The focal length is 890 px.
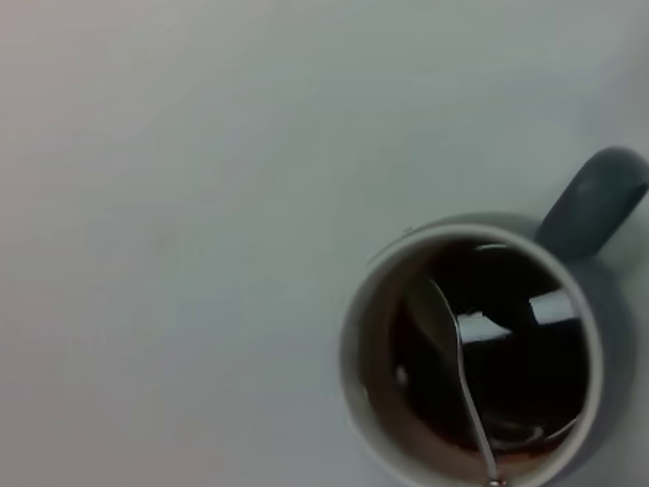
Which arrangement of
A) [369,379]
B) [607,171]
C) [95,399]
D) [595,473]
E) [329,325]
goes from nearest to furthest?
1. [607,171]
2. [369,379]
3. [595,473]
4. [329,325]
5. [95,399]

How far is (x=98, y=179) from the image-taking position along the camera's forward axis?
0.404 m

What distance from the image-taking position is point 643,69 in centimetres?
32.4

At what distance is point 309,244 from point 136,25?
0.426 feet

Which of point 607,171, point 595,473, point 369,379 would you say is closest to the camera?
point 607,171

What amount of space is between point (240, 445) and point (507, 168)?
0.521 feet

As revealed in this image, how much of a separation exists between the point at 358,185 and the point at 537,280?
0.278ft

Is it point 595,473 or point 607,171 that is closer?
point 607,171

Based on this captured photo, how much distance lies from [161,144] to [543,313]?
0.181m

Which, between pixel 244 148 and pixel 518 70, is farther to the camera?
pixel 244 148

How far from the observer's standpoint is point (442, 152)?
34.9cm

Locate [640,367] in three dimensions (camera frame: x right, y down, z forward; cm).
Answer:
(11.3, 4.4, 32.3)

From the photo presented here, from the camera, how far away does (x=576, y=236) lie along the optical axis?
263mm

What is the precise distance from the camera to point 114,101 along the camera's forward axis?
0.401m

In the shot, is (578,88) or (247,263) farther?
(247,263)

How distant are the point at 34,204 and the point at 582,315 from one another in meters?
0.270

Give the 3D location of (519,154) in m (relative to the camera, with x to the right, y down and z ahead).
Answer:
(0.074, -0.034, 0.339)

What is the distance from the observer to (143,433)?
0.393 metres

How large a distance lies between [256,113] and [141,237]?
0.077 m

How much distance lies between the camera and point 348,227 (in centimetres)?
36.2

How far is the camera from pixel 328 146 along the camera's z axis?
0.366 metres

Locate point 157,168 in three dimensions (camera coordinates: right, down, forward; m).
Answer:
(-0.074, -0.033, 0.394)

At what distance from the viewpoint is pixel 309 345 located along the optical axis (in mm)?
367
